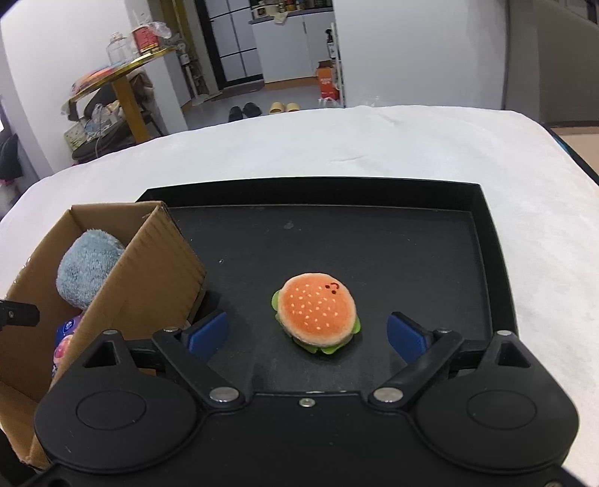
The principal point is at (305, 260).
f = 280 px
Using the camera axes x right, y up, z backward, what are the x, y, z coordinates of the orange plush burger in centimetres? (0.7, -4.2, -17.4)
